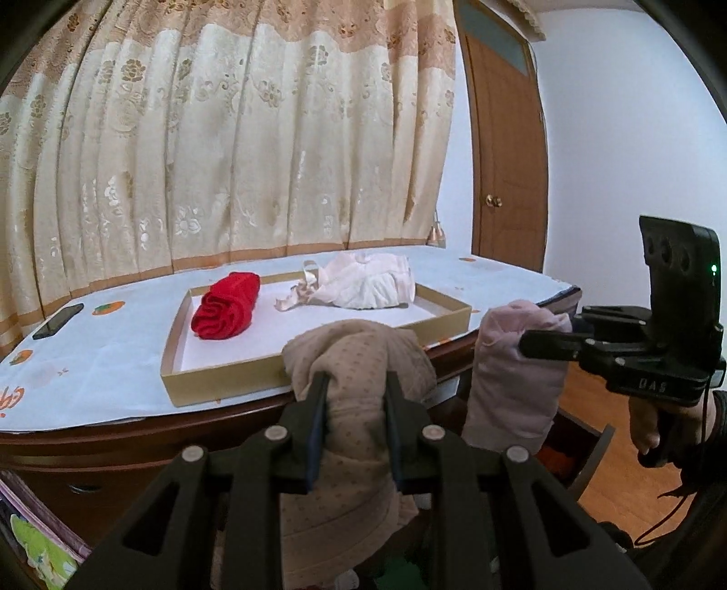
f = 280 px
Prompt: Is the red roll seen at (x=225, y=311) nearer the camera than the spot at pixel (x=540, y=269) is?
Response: Yes

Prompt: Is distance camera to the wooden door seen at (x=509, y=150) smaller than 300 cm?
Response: Yes

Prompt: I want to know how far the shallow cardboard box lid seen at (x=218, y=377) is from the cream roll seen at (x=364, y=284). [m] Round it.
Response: 0.21 m

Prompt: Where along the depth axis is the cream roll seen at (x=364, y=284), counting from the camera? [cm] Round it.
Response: 35 cm

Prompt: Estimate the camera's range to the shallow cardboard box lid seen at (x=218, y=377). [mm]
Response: 180 mm

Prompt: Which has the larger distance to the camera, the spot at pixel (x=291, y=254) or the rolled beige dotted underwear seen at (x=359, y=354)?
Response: The spot at pixel (x=291, y=254)

